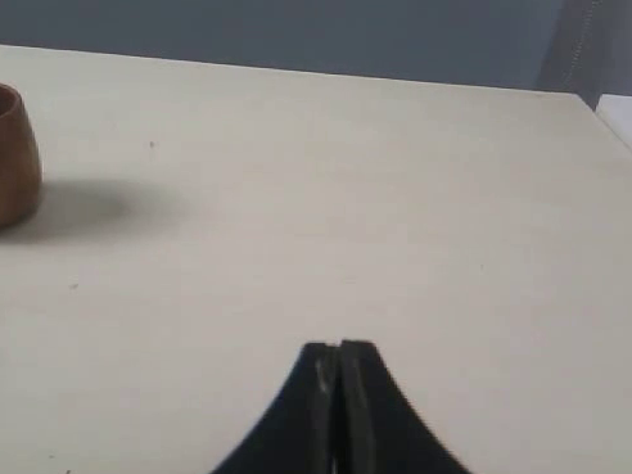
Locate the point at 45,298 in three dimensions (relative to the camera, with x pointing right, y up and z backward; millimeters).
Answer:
(-152, -34, -367)

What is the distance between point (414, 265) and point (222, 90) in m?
0.291

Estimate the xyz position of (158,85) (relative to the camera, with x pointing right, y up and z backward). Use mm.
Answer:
(-149, 144, -606)

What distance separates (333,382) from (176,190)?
15.22 inches

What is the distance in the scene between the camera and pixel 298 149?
533 millimetres

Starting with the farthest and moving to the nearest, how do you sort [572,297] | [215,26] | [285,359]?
[215,26], [572,297], [285,359]

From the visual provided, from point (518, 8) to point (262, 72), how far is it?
0.442 metres

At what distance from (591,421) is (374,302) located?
135 mm

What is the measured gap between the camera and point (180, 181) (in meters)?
0.476

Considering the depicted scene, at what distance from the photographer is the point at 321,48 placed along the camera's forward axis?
898 millimetres

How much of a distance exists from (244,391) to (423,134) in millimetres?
334

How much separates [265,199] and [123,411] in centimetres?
19.8

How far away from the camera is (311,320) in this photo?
37.1 centimetres

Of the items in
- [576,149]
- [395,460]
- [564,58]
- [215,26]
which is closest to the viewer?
[395,460]

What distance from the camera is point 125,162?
49.0 cm

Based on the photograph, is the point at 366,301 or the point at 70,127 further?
the point at 70,127

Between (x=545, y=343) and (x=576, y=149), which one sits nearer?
(x=545, y=343)

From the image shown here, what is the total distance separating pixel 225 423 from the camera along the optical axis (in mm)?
311

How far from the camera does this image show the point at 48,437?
29.8cm

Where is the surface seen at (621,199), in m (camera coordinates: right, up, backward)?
(0.253, 0.031, -0.517)

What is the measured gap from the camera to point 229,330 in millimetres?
359

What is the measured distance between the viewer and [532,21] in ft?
2.957

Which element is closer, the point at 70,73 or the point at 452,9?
the point at 70,73
